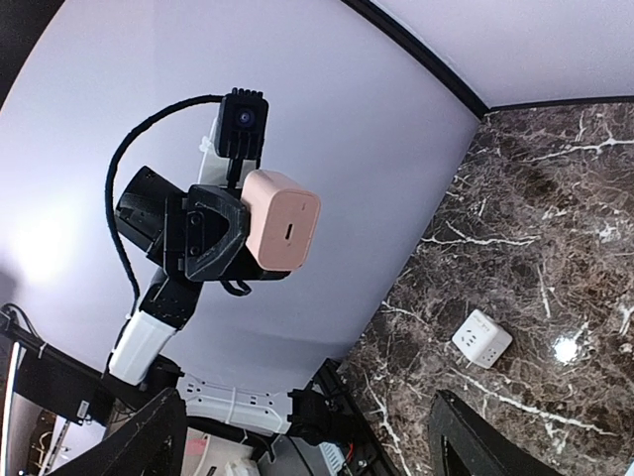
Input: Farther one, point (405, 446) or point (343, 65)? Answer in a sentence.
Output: Between point (405, 446) and point (343, 65), the object deeper in the scene is point (343, 65).
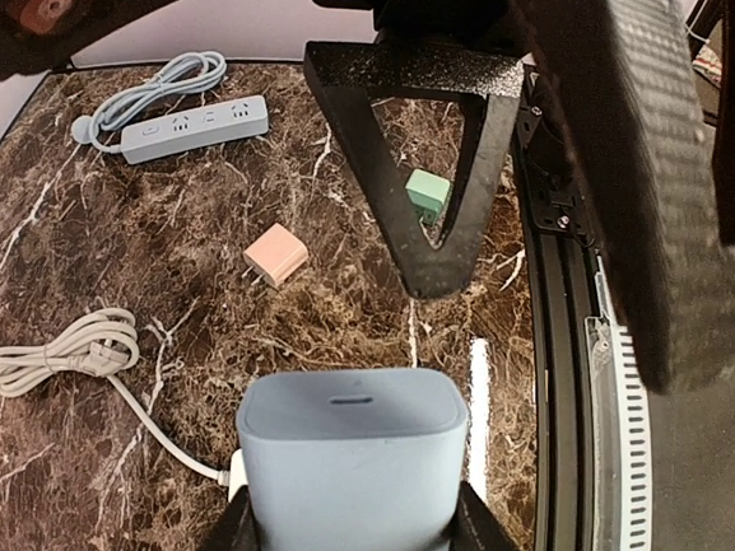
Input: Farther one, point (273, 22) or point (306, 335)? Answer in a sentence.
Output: Between point (273, 22) and point (306, 335), the object deeper in the scene is point (273, 22).
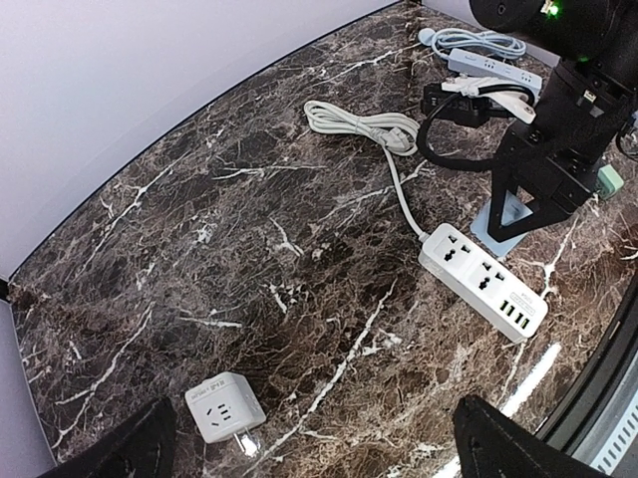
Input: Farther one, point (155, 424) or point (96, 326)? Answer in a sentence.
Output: Between point (155, 424) and point (96, 326), the object deeper in the scene is point (96, 326).
